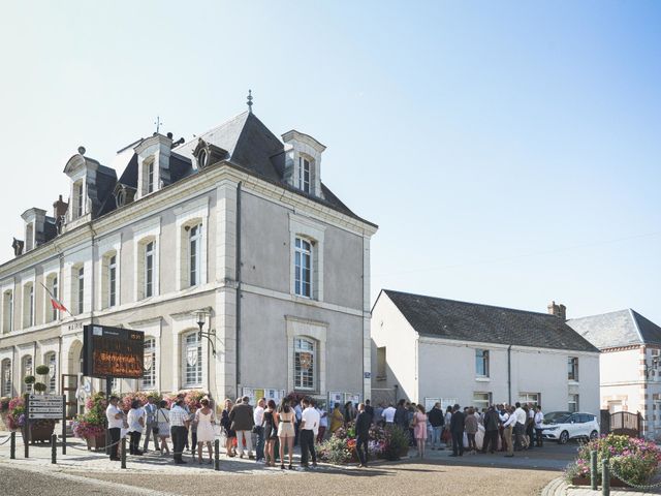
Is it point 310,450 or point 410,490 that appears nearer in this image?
point 410,490

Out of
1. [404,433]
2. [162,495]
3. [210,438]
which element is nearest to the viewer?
[162,495]

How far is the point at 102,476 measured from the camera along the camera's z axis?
12.7 meters

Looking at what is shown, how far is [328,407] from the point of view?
2197 cm

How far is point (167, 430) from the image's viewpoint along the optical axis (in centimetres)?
1658

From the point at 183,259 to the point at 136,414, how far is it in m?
5.82

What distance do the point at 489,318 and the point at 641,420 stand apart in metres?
9.30

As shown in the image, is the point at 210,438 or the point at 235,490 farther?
the point at 210,438

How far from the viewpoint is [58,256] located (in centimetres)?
2708

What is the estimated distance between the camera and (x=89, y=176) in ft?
82.9

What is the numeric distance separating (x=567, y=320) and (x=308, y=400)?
35.9m

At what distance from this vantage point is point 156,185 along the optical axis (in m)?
22.0

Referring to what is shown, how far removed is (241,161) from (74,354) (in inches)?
415

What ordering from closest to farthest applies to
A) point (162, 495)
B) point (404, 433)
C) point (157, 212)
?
1. point (162, 495)
2. point (404, 433)
3. point (157, 212)

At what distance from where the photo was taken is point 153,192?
21.7m

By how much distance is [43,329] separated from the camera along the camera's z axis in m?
27.9

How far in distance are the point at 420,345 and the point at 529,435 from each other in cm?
729

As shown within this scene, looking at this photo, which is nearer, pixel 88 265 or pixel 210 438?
pixel 210 438

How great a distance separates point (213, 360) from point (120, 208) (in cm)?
682

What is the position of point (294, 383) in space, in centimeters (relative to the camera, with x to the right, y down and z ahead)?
(-106, 405, 2119)

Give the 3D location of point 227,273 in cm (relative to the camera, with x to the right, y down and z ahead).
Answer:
(-278, 69, 1925)

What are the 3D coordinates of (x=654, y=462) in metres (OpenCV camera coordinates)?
(5.43, 3.59, 11.92)

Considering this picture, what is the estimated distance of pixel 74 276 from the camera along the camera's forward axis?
2619 centimetres
